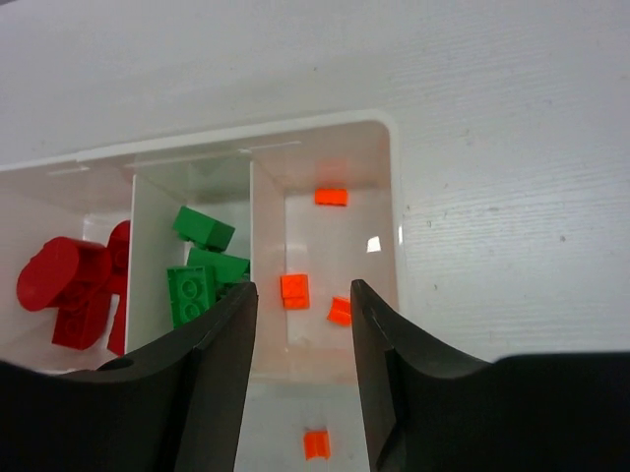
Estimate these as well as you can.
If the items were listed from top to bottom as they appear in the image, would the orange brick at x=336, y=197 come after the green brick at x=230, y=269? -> No
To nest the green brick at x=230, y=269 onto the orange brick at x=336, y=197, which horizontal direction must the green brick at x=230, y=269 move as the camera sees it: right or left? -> Right
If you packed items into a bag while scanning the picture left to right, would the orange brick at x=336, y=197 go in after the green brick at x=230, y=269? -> Yes
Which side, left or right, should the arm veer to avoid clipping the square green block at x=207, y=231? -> Right
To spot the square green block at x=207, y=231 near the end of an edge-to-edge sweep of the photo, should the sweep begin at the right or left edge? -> Right
